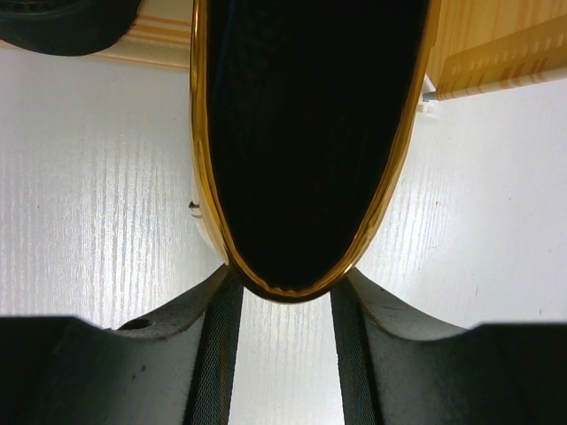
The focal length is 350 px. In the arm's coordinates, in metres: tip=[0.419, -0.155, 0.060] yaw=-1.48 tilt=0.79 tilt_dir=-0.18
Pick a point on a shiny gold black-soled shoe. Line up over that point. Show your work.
Shiny gold black-soled shoe: at (306, 86)
Going straight down, the gripper lands at: (284, 257)
Gap right in the picture ≈ 0.015 m
Gap up in the picture ≈ 0.074 m
Picture right, in the arm's axes = (cos(yaw), sin(yaw)) = (cos(-1.48), sin(-1.48)) = (0.091, -0.996)
Picture up, in the arm's axes = (-sin(yaw), cos(yaw)) = (0.996, 0.091)
Move = gap right · picture right + gap up · picture up = 0.015 · (0.091, -0.996) + 0.074 · (0.996, 0.091) = (0.075, -0.008) m
Goal = tip + move = (0.419, -0.155) + (0.075, -0.008) = (0.494, -0.163) m
Length of the move = √(0.075² + (-0.008)²) = 0.075 m
Lined up to begin with (within 0.02 m)? 0.075 ≥ 0.02, so no
